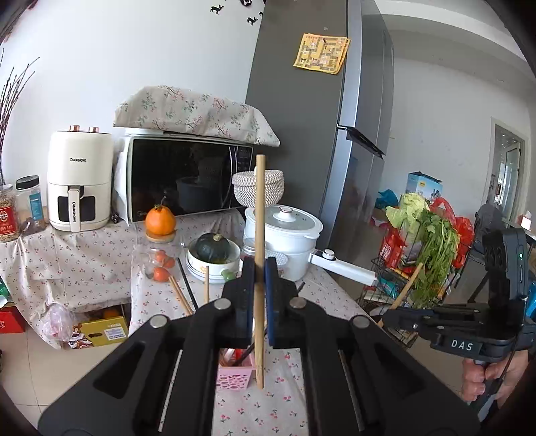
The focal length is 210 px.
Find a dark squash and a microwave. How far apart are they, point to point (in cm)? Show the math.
Dark squash: at (213, 249), depth ≈ 53.4 cm
Microwave: at (187, 173), depth ≈ 60.5 cm
Difference across the image ≈ 24.0 cm
Depth difference = 60.5 - 53.4 = 7.1 cm
Straight-line distance = √(difference across the image² + depth difference²) = √(24.0² + 7.1²) = 25.0 cm
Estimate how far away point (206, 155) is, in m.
0.63
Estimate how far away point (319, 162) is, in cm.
77.1
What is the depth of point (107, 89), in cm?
53.1
